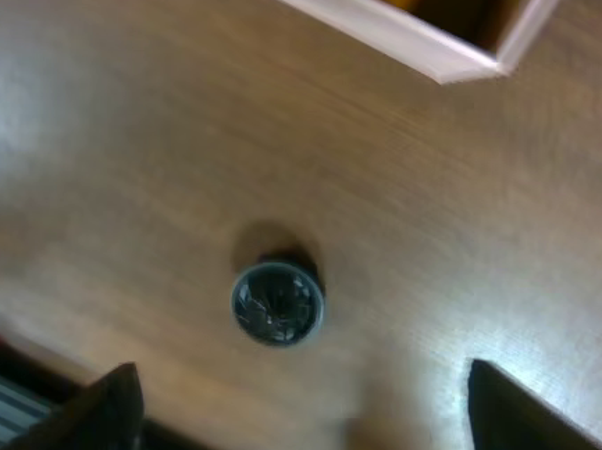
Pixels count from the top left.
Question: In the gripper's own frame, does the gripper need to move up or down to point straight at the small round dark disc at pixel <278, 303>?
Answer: down

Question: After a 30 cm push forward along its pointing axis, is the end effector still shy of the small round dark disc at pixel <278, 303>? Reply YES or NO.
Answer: NO

